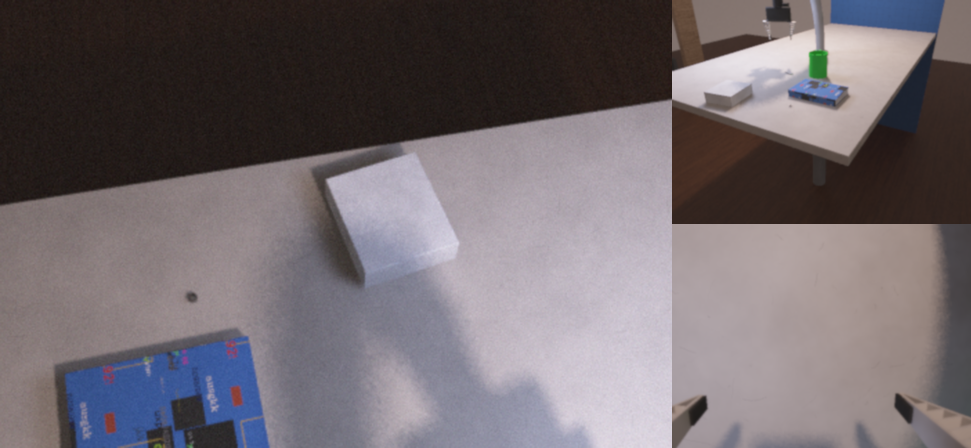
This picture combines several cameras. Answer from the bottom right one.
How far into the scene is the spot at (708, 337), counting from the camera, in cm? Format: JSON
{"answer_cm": 23.9}

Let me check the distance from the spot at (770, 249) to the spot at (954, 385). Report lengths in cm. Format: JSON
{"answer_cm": 23.1}

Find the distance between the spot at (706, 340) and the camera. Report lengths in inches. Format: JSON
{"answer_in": 9.4}

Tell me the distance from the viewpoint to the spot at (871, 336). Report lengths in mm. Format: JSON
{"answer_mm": 253}

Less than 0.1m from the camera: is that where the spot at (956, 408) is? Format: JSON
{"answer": false}

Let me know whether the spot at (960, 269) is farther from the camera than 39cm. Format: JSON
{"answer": false}

